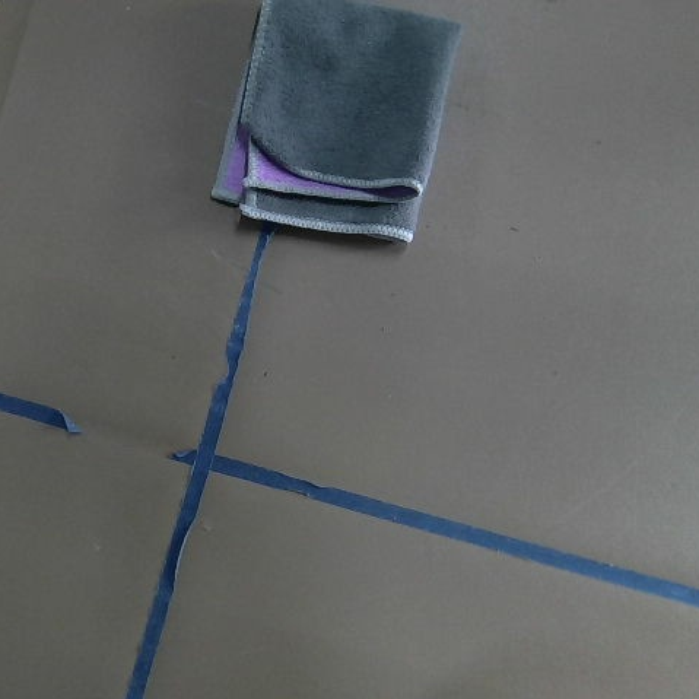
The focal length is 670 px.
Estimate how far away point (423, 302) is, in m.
0.40
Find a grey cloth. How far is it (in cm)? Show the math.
Pixel: (340, 105)
Opposite edges: (239, 95), (436, 136)
Apparent size = √((436 - 239)² + (136 - 95)²) = 201 px
Actual size ≈ 11.5 cm
Distance = focal length × actual size / apparent size = 670 × 11.5 / 201 = 38.3 cm
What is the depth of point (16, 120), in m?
0.41
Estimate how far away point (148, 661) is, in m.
0.38
